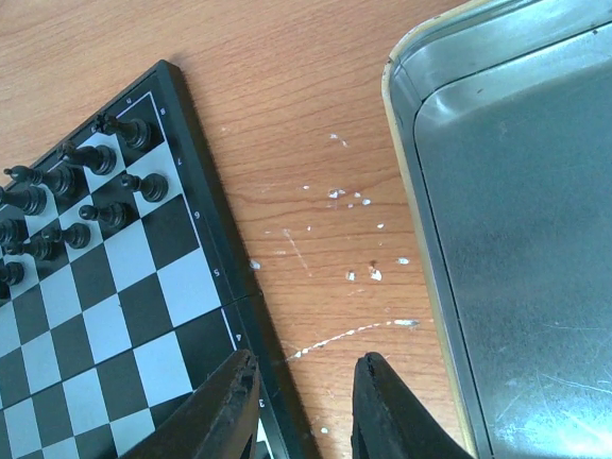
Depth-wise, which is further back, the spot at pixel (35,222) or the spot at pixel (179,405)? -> the spot at pixel (35,222)
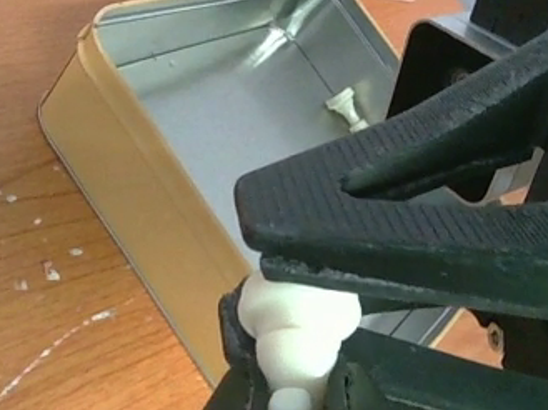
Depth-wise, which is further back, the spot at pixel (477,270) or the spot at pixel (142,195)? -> the spot at pixel (142,195)
